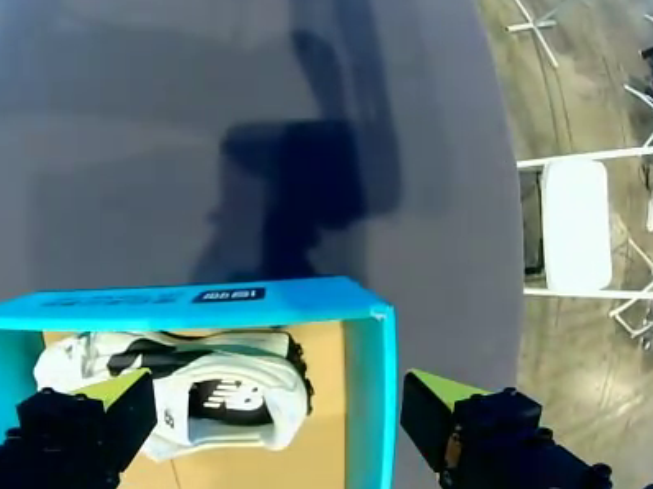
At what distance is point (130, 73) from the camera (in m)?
0.313

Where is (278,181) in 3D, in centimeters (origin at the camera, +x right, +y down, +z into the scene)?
(-4.8, -6.3, 34.2)

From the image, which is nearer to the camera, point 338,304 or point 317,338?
point 338,304

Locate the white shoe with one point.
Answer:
(196, 399)

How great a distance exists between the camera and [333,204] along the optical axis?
13.82 inches

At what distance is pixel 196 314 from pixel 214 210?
146 millimetres

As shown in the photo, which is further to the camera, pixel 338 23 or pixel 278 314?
pixel 338 23

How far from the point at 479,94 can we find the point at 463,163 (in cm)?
9.9

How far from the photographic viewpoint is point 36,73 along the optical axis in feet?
0.950

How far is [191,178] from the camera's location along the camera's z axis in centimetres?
32.8

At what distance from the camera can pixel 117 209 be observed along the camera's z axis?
12.47 inches

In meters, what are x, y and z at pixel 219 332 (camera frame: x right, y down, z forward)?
(-0.104, 0.087, 0.322)

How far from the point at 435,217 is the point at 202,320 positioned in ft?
0.881

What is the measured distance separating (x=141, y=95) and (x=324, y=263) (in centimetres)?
27.1

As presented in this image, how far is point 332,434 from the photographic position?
1.167 ft

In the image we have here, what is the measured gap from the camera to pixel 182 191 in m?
0.327

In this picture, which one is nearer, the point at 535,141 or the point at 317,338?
the point at 317,338

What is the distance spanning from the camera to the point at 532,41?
1274mm
